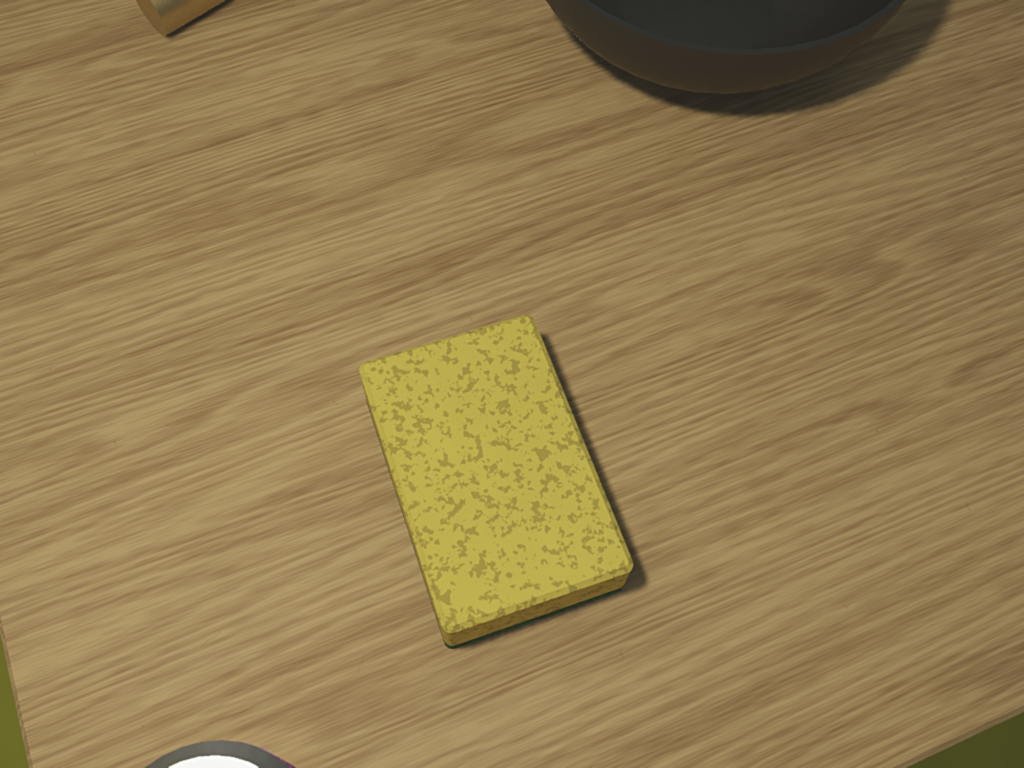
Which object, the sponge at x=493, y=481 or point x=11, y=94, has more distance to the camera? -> point x=11, y=94
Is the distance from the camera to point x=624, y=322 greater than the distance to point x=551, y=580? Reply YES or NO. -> YES
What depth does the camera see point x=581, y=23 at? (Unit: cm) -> 44.3
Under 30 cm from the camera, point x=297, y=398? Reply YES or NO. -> NO
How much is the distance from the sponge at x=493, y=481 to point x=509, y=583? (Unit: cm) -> 3.8
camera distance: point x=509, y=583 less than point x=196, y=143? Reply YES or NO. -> YES
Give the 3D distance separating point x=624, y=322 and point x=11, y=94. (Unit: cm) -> 30.2
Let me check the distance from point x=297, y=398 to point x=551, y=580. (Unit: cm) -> 13.3
